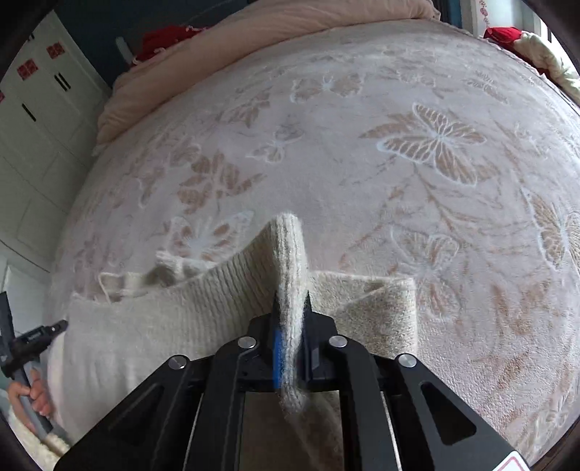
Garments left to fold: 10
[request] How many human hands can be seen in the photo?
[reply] One human hand can be seen.
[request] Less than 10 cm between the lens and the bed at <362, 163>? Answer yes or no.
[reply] No.
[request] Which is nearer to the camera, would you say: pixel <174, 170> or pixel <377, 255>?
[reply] Pixel <377, 255>.
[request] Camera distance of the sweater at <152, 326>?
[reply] Around 16.4 cm.
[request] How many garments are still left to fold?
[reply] 10 garments
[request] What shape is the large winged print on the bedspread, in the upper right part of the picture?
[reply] A butterfly shape
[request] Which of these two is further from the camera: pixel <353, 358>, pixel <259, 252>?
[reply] Pixel <259, 252>.
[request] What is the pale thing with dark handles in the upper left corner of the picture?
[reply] It looks like a white cabinet or set of drawers.
